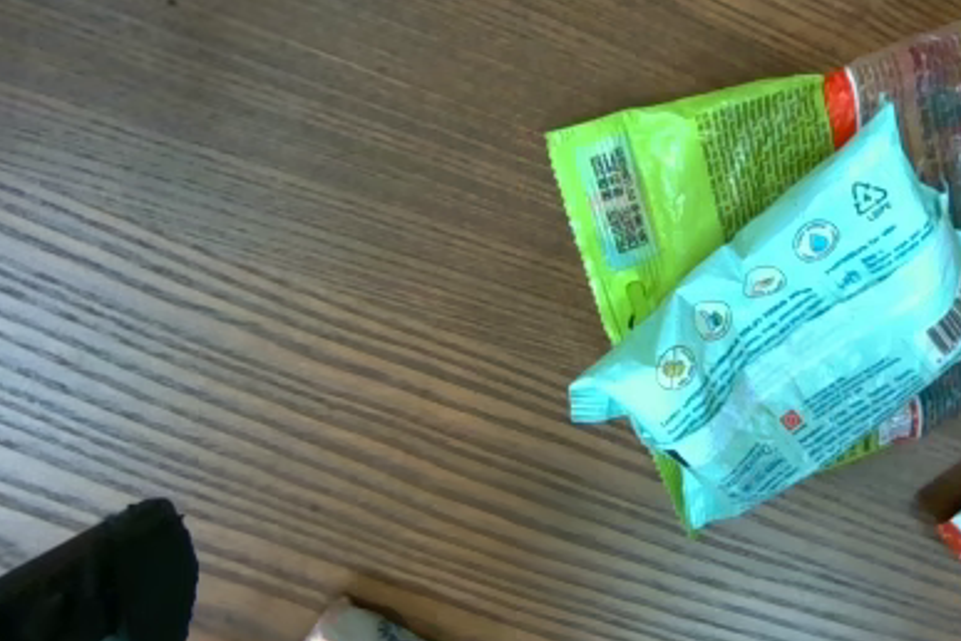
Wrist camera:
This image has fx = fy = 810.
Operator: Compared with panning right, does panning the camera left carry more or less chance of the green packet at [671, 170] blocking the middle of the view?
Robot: Less
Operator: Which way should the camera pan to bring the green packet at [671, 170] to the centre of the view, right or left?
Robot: Right
